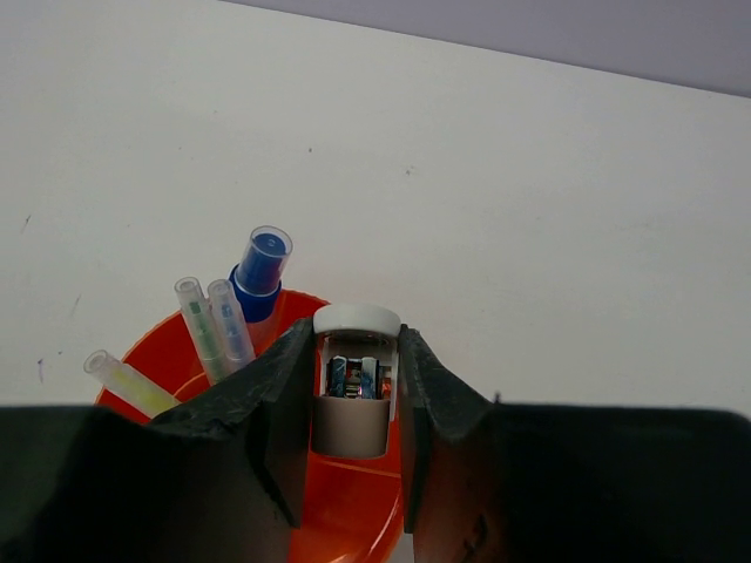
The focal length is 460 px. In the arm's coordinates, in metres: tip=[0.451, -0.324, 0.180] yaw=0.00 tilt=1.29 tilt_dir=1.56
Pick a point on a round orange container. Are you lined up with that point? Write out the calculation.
Round orange container: pixel (353, 497)
Spot straight below the gripper: (356, 337)
Offset right in the picture ~ -0.001 m
Offset up in the picture ~ -0.050 m
Picture right, in the arm's axes = (cos(yaw), sin(yaw)) = (cos(0.00), sin(0.00)) = (1.000, 0.000)
Picture up, in the arm's axes = (-sin(yaw), cos(yaw)) = (0.000, 1.000)
Move = offset right * picture right + offset up * picture up = -0.001 * (1.000, 0.000) + (-0.050) * (0.000, 1.000) = (-0.001, -0.050) m
Target = tip + move = (0.451, -0.324) + (-0.001, -0.050) = (0.450, -0.374) m
Distance to move = sqrt((-0.001)**2 + (-0.050)**2) = 0.050 m
Lined up (within 0.02 m)? 0.050 >= 0.02, so no
